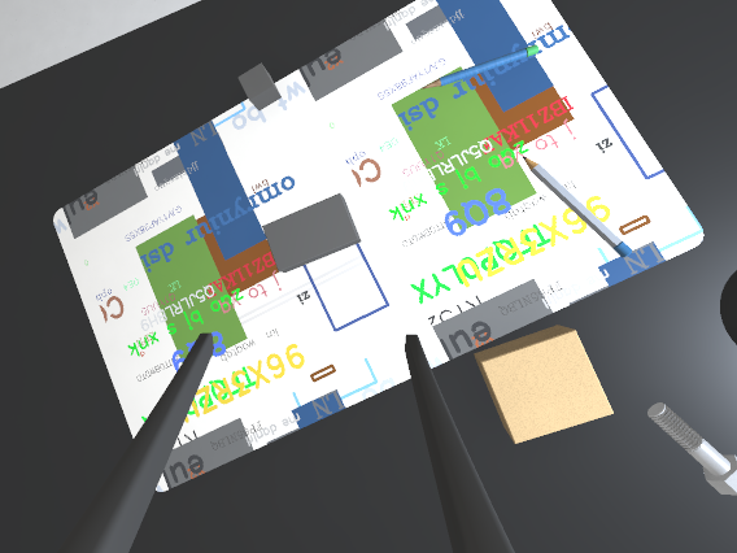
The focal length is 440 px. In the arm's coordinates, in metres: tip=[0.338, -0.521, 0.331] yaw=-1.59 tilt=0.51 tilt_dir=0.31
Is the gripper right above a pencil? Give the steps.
Pencil: at (579, 208)
Spot straight below the gripper: (375, 306)
Offset right in the image ≈ 0.175 m
Offset up in the image ≈ 0.086 m
Image right, in the arm's axes = (cos(yaw), sin(yaw)) = (cos(-1.59), sin(-1.59)) = (-0.019, -1.000)
Image up, in the arm's axes = (-sin(yaw), cos(yaw)) = (1.000, -0.019)
Move = offset right * image right + offset up * image up = 0.175 * (-0.019, -1.000) + 0.086 * (1.000, -0.019) = (0.083, -0.177) m
Goal = tip + move = (0.338, -0.521) + (0.083, -0.177) = (0.421, -0.698) m
Distance to move = sqrt(0.083^2 + (-0.177)^2) = 0.195 m
Lined up (within 0.02 m)? 0.195 >= 0.02, so no
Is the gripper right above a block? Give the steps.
Block: at (312, 234)
Spot straight below the gripper: (375, 306)
Offset right in the image ≈ -0.054 m
Offset up in the image ≈ 0.066 m
Image right, in the arm's axes = (cos(yaw), sin(yaw)) = (cos(-1.59), sin(-1.59)) = (-0.019, -1.000)
Image up, in the arm's axes = (-sin(yaw), cos(yaw)) = (1.000, -0.019)
Move = offset right * image right + offset up * image up = -0.054 * (-0.019, -1.000) + 0.066 * (1.000, -0.019) = (0.067, 0.053) m
Goal = tip + move = (0.338, -0.521) + (0.067, 0.053) = (0.405, -0.468) m
Distance to move = sqrt(0.067^2 + 0.053^2) = 0.085 m
Lined up (within 0.02 m)? 0.085 >= 0.02, so no
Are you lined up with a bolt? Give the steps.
Bolt: at (696, 445)
Spot straight below the gripper: (375, 306)
Offset right in the image ≈ 0.246 m
Offset up in the image ≈ -0.101 m
Image right, in the arm's axes = (cos(yaw), sin(yaw)) = (cos(-1.59), sin(-1.59)) = (-0.019, -1.000)
Image up, in the arm's axes = (-sin(yaw), cos(yaw)) = (1.000, -0.019)
Move = offset right * image right + offset up * image up = 0.246 * (-0.019, -1.000) + (-0.101) * (1.000, -0.019) = (-0.106, -0.244) m
Goal = tip + move = (0.338, -0.521) + (-0.106, -0.244) = (0.232, -0.765) m
Distance to move = sqrt((-0.106)^2 + (-0.244)^2) = 0.266 m
Lined up (within 0.02 m)? 0.266 >= 0.02, so no
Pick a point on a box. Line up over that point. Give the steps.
Box: at (543, 383)
Spot straight below the gripper: (375, 306)
Offset right in the image ≈ 0.132 m
Offset up in the image ≈ -0.054 m
Image right, in the arm's axes = (cos(yaw), sin(yaw)) = (cos(-1.59), sin(-1.59)) = (-0.019, -1.000)
Image up, in the arm's axes = (-sin(yaw), cos(yaw)) = (1.000, -0.019)
Move = offset right * image right + offset up * image up = 0.132 * (-0.019, -1.000) + (-0.054) * (1.000, -0.019) = (-0.057, -0.131) m
Goal = tip + move = (0.338, -0.521) + (-0.057, -0.131) = (0.281, -0.652) m
Distance to move = sqrt((-0.057)^2 + (-0.131)^2) = 0.143 m
Lined up to begin with (within 0.02 m)? 0.143 >= 0.02, so no
